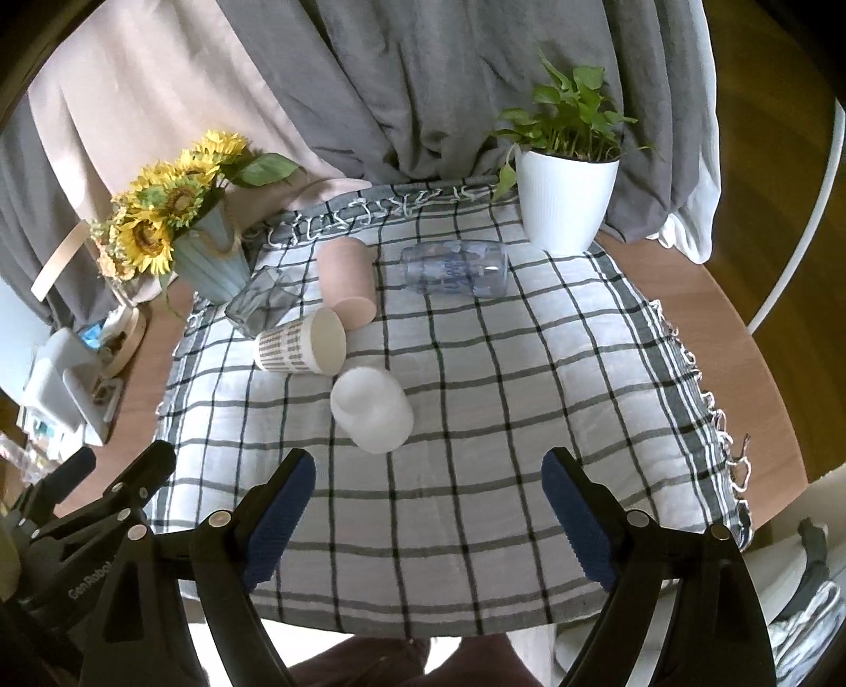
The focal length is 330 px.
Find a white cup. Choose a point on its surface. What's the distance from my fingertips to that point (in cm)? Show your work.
Where the fingertips would meet: pixel (430, 452), depth ≈ 12.9 cm
White cup: pixel (373, 410), depth ≈ 25.5 cm
Ahead = object depth - fingertip depth = 25.5 - 12.9 = 12.6 cm
Right of the fingertips ≈ -4.4 cm
Down from the fingertips ≈ 0.1 cm
Distance = sqrt(ahead^2 + right^2 + down^2) = sqrt(12.6^2 + (-4.4)^2 + 0.1^2) = 13.3 cm
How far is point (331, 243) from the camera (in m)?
0.383
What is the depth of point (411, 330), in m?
0.376
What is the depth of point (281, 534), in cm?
7.6
